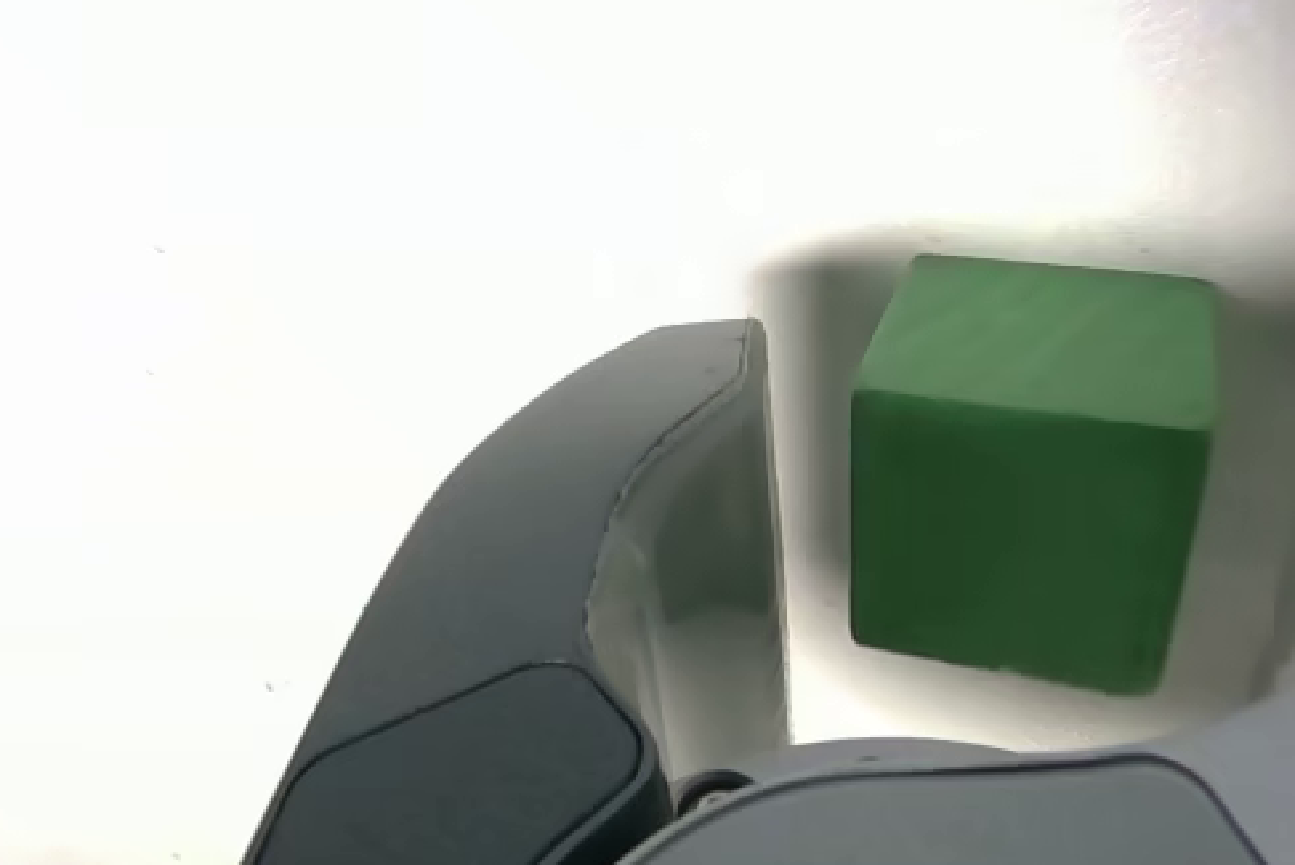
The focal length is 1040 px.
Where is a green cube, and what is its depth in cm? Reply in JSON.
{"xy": [1030, 464], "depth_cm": 11.5}
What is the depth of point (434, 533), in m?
0.09
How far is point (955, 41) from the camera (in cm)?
13.3
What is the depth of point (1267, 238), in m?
0.13
